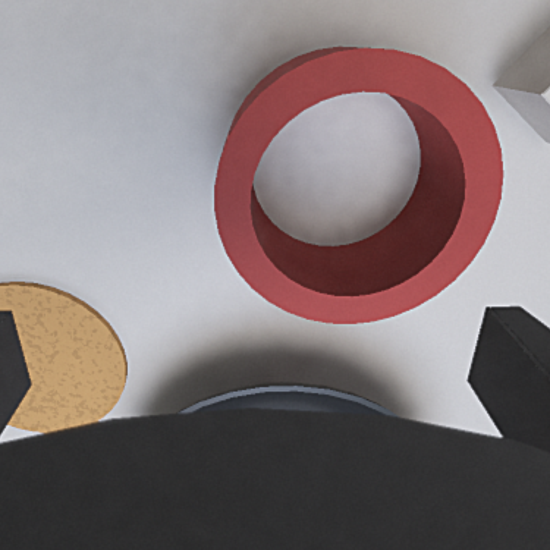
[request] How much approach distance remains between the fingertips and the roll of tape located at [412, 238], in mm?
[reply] Roughly 97mm.
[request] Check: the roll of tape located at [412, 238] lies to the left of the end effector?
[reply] Nope.
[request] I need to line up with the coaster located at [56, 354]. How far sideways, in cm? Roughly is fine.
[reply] That's 10cm left.
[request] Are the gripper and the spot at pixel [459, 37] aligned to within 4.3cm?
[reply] Nope.
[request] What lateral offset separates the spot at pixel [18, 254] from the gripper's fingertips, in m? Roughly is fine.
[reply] Roughly 0.11m left.
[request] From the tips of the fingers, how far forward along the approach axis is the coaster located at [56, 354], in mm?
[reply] 120mm or so.
